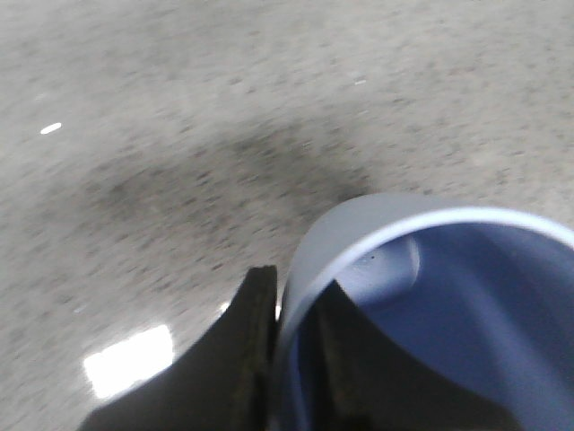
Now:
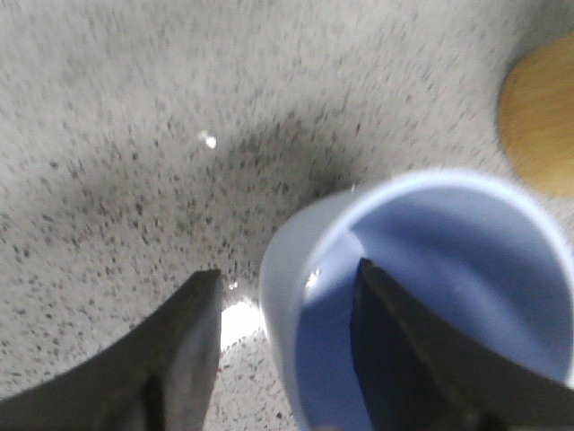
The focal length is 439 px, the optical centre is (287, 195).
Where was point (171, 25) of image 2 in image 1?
out of view
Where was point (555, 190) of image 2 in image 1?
out of view
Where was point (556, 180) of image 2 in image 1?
out of view
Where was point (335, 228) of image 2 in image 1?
moved
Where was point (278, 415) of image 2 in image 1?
hidden
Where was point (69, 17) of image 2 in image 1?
out of view
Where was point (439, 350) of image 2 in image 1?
on the gripper
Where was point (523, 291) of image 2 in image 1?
out of view
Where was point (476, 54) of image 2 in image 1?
out of view
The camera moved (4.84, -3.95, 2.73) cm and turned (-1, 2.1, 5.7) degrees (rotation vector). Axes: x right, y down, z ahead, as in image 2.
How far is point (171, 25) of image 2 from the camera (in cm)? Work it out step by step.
Same point in image 1: out of view, so can't triangulate
Depth by eye ≈ 19.2 cm
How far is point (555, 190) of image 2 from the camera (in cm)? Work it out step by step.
Same point in image 1: out of view, so can't triangulate
Depth by eye ≈ 21.6 cm
